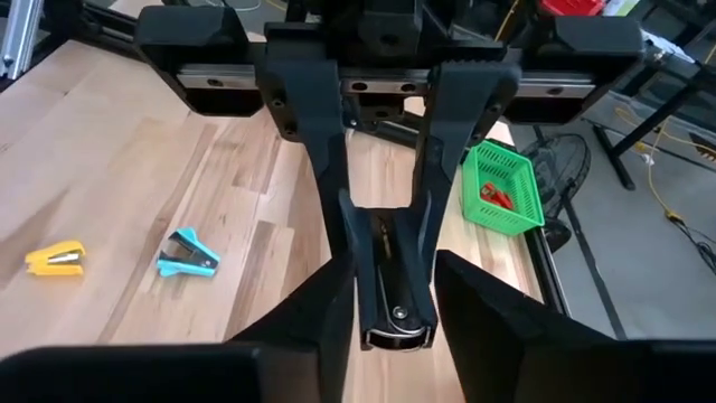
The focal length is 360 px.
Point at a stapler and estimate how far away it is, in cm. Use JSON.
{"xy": [199, 263], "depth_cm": 36.2}
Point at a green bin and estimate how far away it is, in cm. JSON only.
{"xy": [496, 166], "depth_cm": 63.5}
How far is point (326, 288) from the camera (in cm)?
8.0
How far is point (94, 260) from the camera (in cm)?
34.0
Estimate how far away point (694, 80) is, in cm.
218.4
